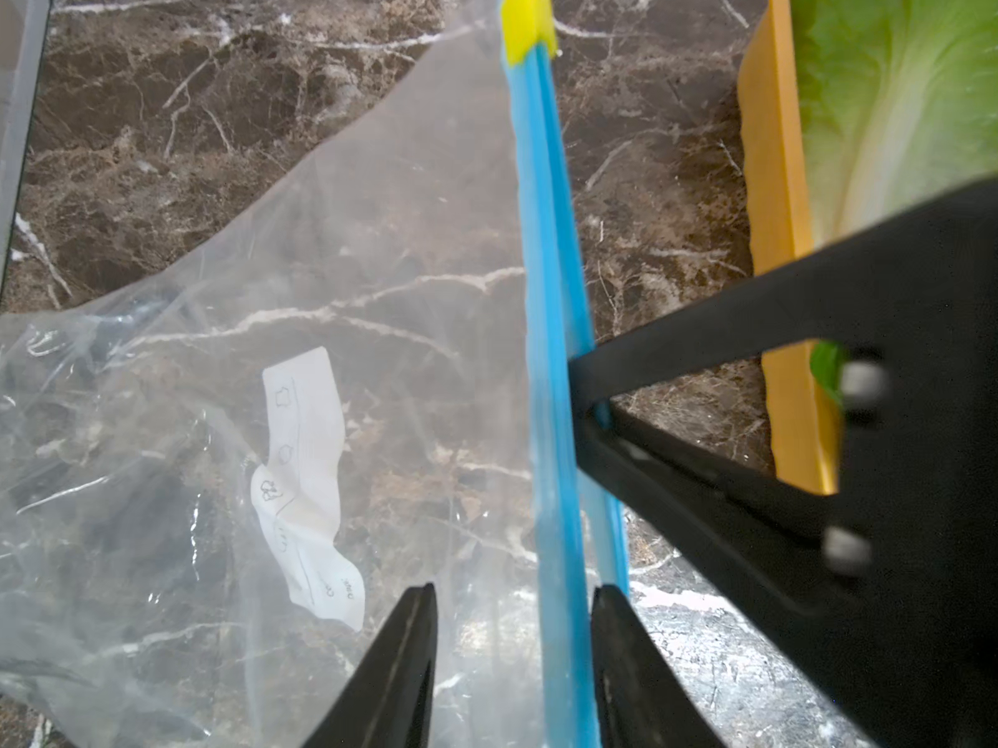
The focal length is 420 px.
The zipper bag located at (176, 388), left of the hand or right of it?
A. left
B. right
A. left

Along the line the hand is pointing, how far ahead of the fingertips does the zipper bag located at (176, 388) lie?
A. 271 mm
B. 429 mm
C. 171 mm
C. 171 mm

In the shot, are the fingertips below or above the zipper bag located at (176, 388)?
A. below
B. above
A. below

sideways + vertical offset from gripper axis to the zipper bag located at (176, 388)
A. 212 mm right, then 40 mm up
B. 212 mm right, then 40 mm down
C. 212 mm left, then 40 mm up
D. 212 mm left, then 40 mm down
D. 212 mm left, then 40 mm down

